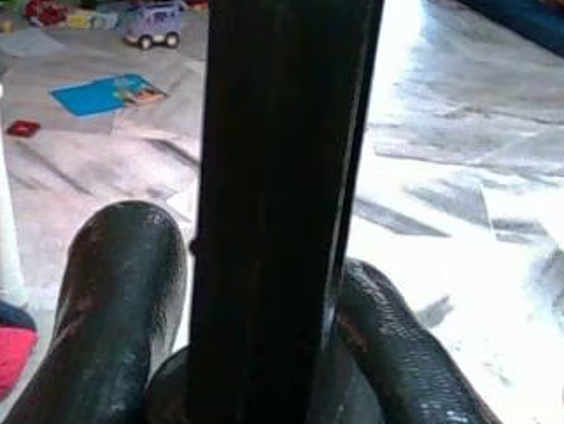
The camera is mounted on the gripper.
What's the camera's distance to the spot at pixel <491, 265>? No need to be exact.
Approximately 1.4 metres

Range to the spot at pixel <543, 284>? No need to be exact.
Approximately 1.3 metres

Need the camera-distance difference: the spot at pixel <466, 253> minus the spot at pixel <48, 386>. No need to be exact.
Approximately 1.3 metres

Need to know if the spot at pixel <86, 318> is further from the camera than the spot at pixel <543, 335>.
No

Estimate the true distance between the spot at pixel <486, 235> and the spot at pixel <48, 386>. No need to be exact.
Approximately 1.5 metres

how about the spot at pixel <486, 235>, is it farther than 2 metres from the camera
No

